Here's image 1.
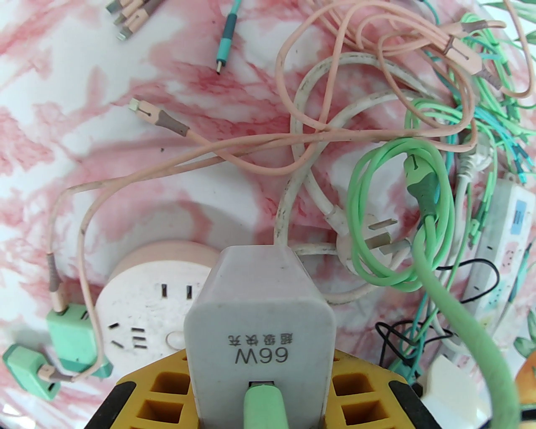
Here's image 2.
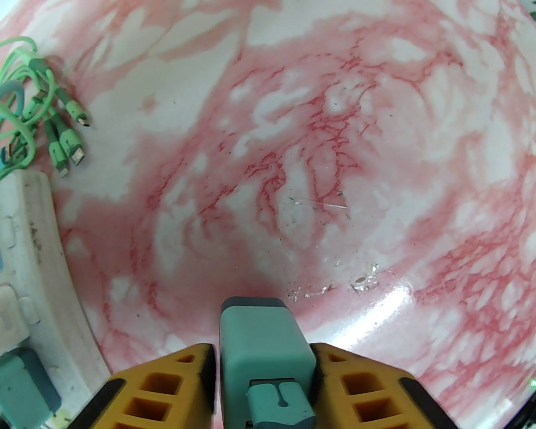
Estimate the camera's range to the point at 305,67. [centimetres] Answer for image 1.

About 14.4 centimeters

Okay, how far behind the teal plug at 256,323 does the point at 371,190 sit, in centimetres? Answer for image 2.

About 3.7 centimeters

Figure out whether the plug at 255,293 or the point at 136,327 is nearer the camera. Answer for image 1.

The plug at 255,293

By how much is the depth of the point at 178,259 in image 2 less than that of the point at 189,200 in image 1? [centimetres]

2.3 centimeters

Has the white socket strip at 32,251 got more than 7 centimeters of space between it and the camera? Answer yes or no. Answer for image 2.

Yes

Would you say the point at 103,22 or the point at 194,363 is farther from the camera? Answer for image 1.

The point at 103,22

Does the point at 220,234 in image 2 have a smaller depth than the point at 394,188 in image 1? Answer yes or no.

Yes

